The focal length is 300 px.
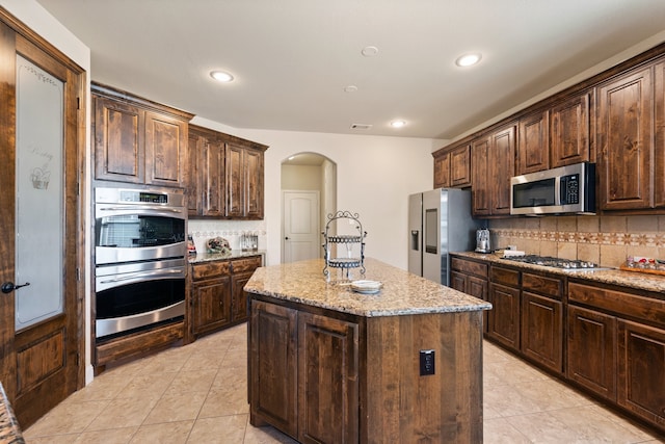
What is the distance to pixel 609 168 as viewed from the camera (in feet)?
7.66

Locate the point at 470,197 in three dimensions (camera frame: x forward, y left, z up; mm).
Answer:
(3990, -1809, 328)

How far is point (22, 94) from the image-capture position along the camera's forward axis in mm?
1838

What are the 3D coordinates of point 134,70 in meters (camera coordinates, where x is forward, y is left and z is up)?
(2.75, 1.79, 1.38)

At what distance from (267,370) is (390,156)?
3.82 m

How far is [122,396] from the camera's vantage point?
2.25 meters

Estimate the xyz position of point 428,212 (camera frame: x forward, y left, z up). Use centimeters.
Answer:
(418, -132, 13)

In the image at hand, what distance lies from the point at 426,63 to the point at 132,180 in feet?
9.16

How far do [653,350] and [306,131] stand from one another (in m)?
4.20

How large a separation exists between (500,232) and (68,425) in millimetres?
4486

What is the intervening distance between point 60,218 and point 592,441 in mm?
3725

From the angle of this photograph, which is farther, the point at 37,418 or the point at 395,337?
the point at 37,418

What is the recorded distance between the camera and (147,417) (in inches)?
79.6

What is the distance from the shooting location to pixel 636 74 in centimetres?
215

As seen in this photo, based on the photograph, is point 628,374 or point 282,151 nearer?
point 628,374

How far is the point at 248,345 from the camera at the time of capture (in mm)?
1873

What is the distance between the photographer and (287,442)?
70.4 inches

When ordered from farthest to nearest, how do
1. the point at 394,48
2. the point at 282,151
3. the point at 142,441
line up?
the point at 282,151 > the point at 394,48 > the point at 142,441

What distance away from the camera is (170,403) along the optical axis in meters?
2.17

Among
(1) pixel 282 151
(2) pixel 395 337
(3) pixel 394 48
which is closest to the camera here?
(2) pixel 395 337

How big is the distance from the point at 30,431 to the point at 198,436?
106 cm

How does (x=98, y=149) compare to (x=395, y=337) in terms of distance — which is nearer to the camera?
(x=395, y=337)

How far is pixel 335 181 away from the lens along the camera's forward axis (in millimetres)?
4855
